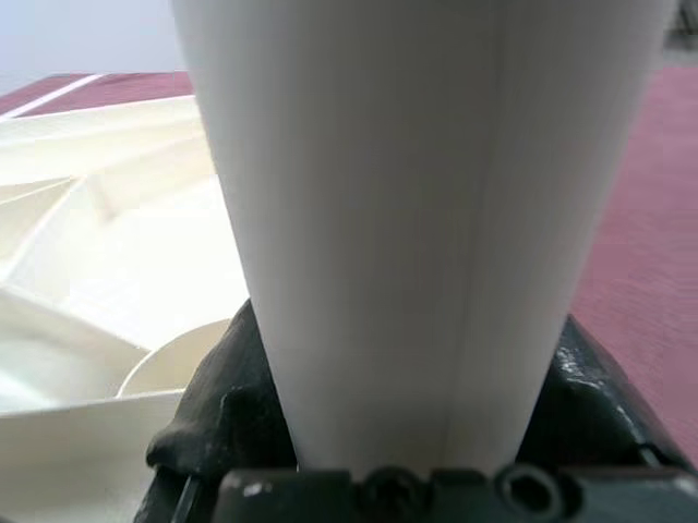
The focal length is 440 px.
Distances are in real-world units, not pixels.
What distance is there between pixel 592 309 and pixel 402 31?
0.704ft

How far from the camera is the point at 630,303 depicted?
0.717 ft

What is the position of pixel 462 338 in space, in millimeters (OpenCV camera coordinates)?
(16, 12, 62)

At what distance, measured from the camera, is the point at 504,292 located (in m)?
0.06

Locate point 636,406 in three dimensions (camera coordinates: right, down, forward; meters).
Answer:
(0.039, 0.021, 0.060)

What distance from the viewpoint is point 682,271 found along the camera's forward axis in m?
0.23

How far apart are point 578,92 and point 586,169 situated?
0.01 meters

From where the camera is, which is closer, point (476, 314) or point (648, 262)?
point (476, 314)

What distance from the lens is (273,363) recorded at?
6.0 centimetres

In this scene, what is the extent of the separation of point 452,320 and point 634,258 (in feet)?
0.77

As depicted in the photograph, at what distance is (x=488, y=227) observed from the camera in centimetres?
5.3

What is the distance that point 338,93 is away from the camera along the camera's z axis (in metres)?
0.05

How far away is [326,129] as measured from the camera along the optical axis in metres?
0.05

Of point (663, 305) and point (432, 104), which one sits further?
point (663, 305)

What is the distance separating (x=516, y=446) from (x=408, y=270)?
0.103ft

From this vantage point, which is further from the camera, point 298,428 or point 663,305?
point 663,305

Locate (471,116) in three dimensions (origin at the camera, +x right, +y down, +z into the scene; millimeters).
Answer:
(13, -15, 47)

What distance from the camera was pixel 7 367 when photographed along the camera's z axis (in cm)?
19.5

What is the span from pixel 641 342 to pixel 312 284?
0.20m

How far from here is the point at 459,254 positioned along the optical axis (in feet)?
0.18
